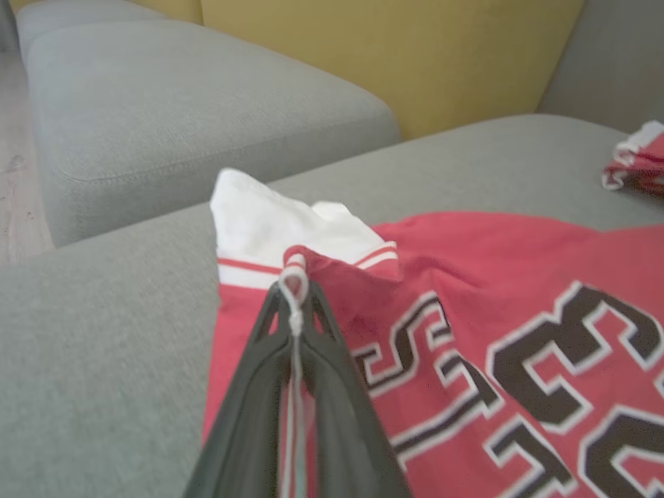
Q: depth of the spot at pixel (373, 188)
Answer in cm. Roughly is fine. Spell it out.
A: Twenty-nine centimetres
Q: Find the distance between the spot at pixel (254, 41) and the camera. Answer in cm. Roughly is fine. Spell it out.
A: One hundred centimetres
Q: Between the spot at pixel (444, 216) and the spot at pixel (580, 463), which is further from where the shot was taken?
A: The spot at pixel (444, 216)
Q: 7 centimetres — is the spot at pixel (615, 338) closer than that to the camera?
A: Nope
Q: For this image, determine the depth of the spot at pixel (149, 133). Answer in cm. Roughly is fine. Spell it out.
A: Forty-one centimetres
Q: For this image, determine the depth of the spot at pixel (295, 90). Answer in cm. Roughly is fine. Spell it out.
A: Fifty-six centimetres
